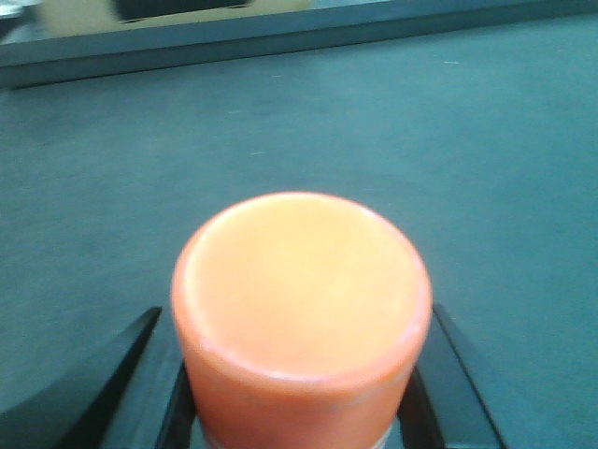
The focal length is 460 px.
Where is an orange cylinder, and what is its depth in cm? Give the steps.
Position in the image: (302, 294)
Endpoints: (175, 320), (429, 320)
Size in the image = 429 - 175 = 254 px
Actual size ~ 4.5 cm
Depth = focal length * actual size / size in the image = 460 * 4.5 / 254 = 8.1 cm
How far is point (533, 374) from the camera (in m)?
0.424
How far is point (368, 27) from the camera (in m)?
0.867
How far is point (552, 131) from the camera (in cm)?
67.8
